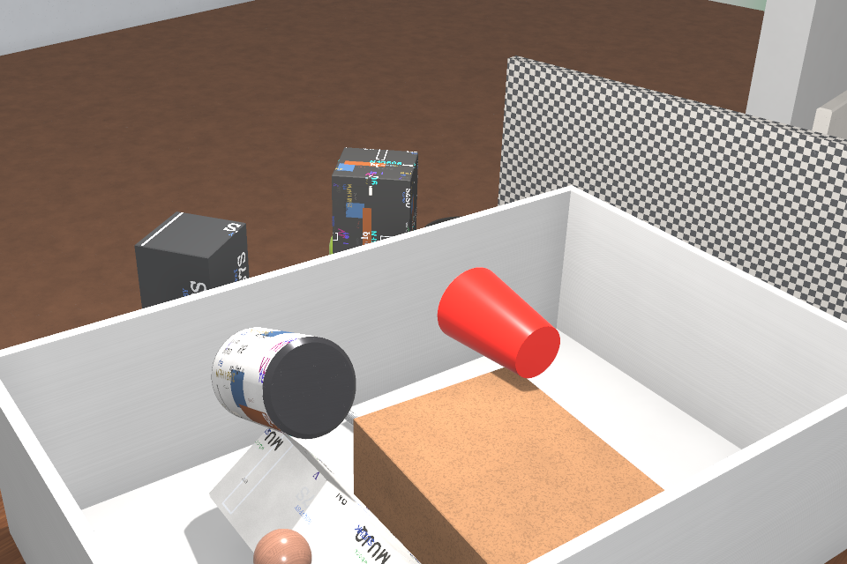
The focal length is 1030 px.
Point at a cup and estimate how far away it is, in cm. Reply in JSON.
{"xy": [498, 323], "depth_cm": 87.6}
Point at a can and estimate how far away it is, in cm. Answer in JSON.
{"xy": [285, 381], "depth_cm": 72.5}
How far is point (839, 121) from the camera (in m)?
2.16
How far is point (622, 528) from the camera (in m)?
0.62
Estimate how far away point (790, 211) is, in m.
1.26
